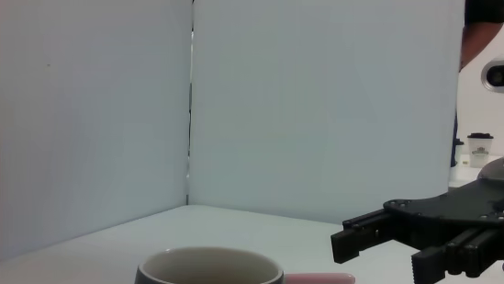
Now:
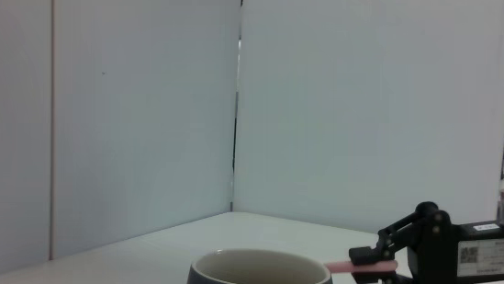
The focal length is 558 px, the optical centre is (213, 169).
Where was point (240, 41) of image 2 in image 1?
[192, 33]
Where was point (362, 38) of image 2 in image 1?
[312, 28]
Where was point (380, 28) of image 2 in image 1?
[330, 18]
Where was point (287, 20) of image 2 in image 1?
[239, 11]
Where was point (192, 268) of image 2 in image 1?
[139, 271]
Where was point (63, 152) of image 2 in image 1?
[6, 148]
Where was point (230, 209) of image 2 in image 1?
[186, 202]
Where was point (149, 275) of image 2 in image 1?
[100, 274]
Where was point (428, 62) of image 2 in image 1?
[377, 53]
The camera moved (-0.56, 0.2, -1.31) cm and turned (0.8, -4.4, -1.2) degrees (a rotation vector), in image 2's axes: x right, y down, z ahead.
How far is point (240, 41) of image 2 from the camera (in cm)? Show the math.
Match in image 1: (192, 33)
Lens distortion: small
Corrected for the turn = (192, 33) rotated by (-0.8, 4.4, 1.2) degrees = (238, 41)
Shift in x = 238 - 240 = -2 px, too small to triangulate
Depth ≈ 95.3 cm
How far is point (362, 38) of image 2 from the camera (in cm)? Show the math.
Match in image 1: (312, 28)
Lens distortion: small
Corrected for the turn = (312, 28) rotated by (-0.8, 4.4, 1.2) degrees = (359, 37)
Shift in x = 359 - 362 = -3 px, too small to triangulate
Depth ≈ 85.6 cm
